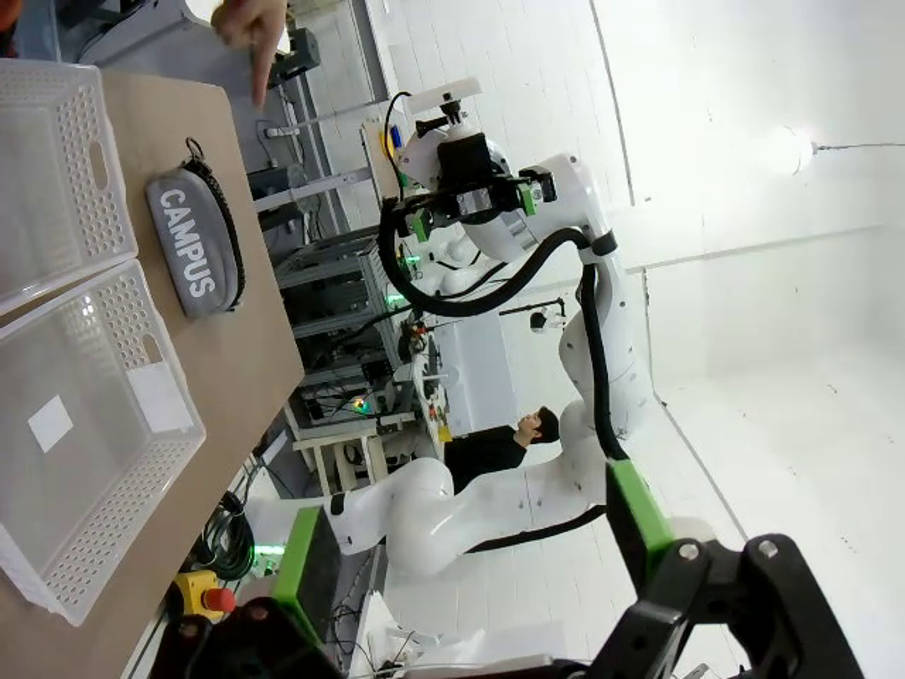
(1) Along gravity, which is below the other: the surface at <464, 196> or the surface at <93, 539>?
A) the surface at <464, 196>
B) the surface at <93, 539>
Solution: B
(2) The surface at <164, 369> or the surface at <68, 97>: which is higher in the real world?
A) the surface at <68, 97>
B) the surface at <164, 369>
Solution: B
